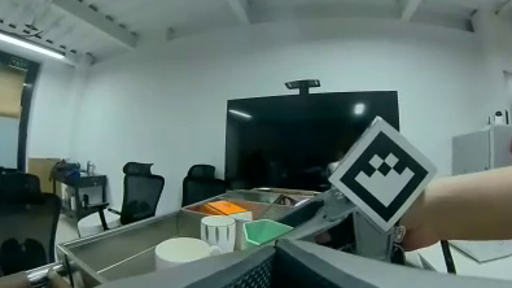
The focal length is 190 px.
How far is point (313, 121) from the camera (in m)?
1.278
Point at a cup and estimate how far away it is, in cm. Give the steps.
Pixel: (217, 228)
Edges: (201, 233), (235, 233)
Size in the image = 235 - 201 = 34 px
True size ≈ 6.9 cm
Distance = focal length · true size / size in the image = 190 · 6.9 / 34 = 38.6 cm
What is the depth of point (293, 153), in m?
1.309
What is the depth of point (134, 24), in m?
2.033
